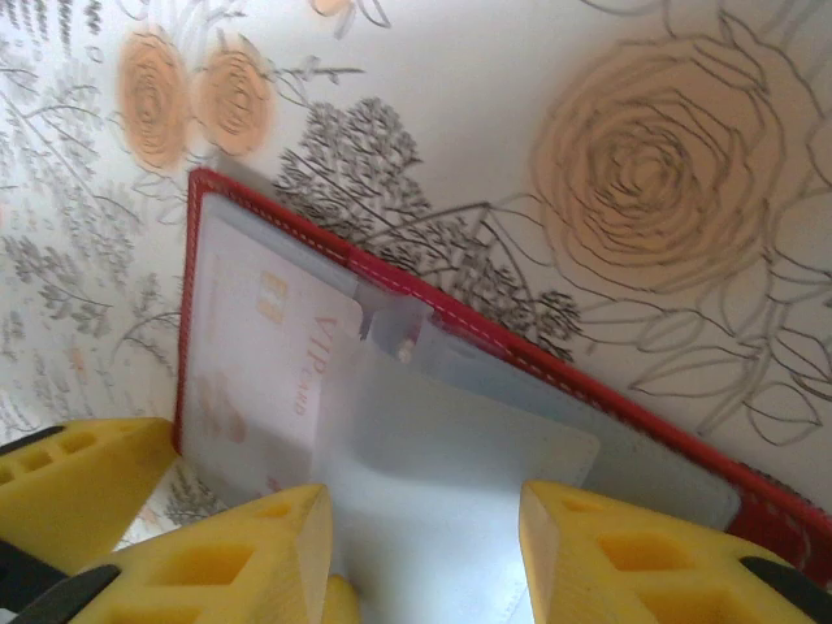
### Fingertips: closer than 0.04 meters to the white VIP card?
no

